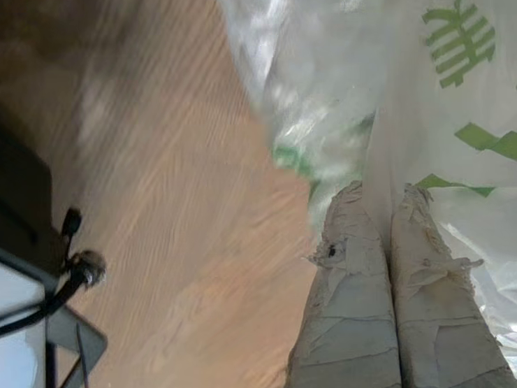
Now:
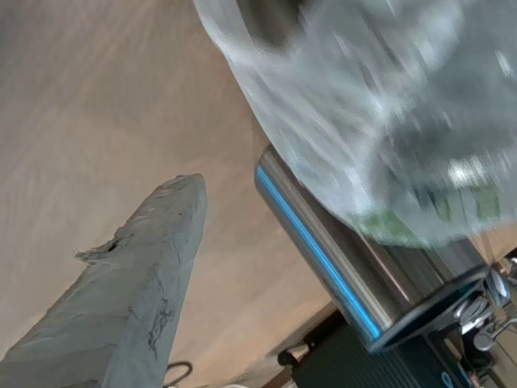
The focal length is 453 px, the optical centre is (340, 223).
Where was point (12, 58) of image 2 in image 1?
[153, 54]
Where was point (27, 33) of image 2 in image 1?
[162, 32]
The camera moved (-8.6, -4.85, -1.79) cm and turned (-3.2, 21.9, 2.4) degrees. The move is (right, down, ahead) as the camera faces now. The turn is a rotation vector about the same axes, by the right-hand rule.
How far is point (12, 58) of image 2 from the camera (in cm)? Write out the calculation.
In image 1: (153, 54)
Lens distortion: small
With the camera's turn undone = (153, 54) rotated by (3.2, -21.9, -2.4) degrees = (-124, -17)
Disparity in x = -124 − 12 = -136 px
Pixels from centre = -124 − 340 = -464 px
Depth = (focal length × move right − pixels from centre × move ahead) / disparity = (453 × (-8.6) − (-464) × (-1.79)) / (-136) = (-3895.8 − 830.56) / (-136) = -4726.36 / (-136) = 34.8 cm
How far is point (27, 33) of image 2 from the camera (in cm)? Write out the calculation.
In image 1: (162, 32)
Lens distortion: small
With the camera's turn undone = (162, 32) rotated by (3.2, -21.9, -2.4) degrees = (-111, -46)
Disparity in x = -111 − 27 = -138 px
Pixels from centre = -111 − 340 = -451 px
Depth = (focal length × move right − pixels from centre × move ahead) / disparity = (453 × (-8.6) − (-451) × (-1.79)) / (-138) = (-3895.8 − 807.29) / (-138) = -4703.09 / (-138) = 34.1 cm
